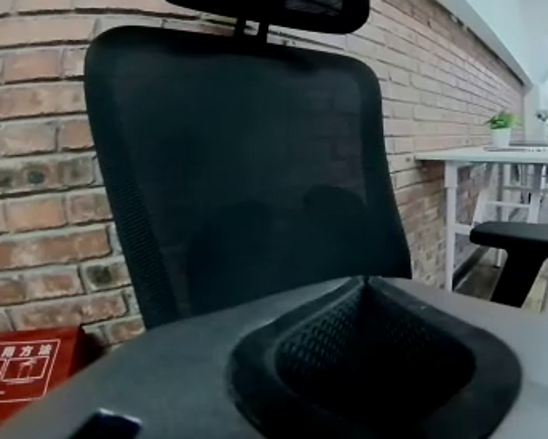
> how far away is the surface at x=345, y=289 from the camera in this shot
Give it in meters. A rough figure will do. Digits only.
0.10
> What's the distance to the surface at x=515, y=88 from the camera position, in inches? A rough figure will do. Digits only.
56
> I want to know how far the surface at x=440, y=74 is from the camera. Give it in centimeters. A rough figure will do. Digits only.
77
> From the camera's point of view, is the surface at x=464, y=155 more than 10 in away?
Yes
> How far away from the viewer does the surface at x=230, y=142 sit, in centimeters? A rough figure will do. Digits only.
37
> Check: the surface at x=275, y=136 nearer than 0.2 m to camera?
No
